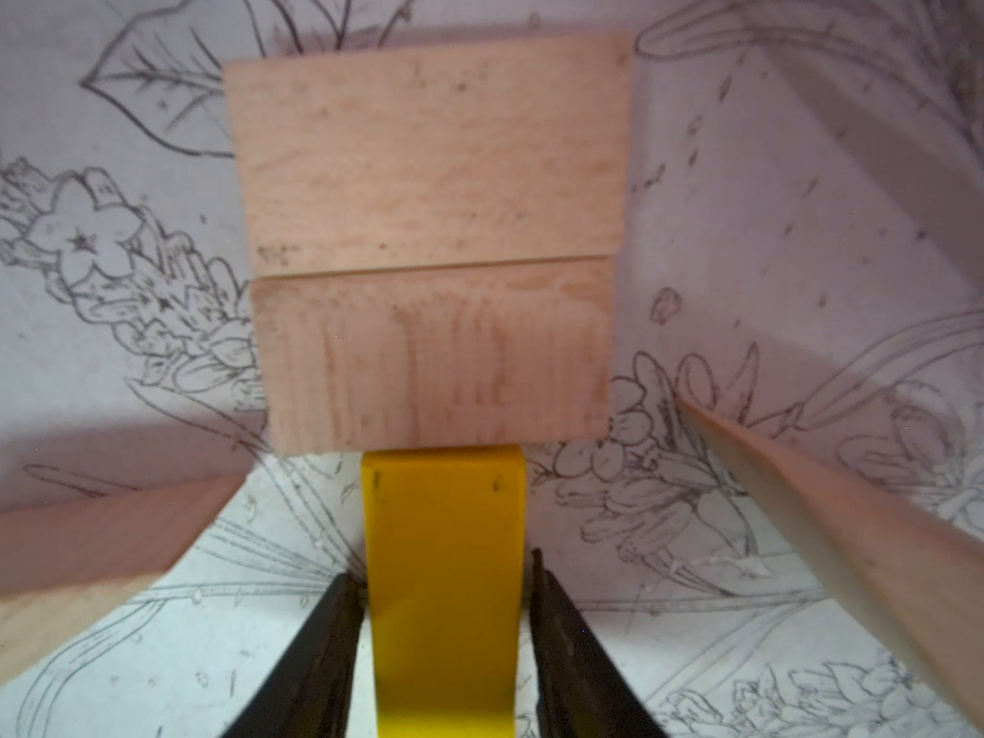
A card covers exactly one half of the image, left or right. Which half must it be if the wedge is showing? right
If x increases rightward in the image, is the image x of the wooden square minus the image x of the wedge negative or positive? positive
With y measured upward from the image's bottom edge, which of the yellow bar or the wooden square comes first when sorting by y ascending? the yellow bar
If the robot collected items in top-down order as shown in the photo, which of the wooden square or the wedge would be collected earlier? the wooden square
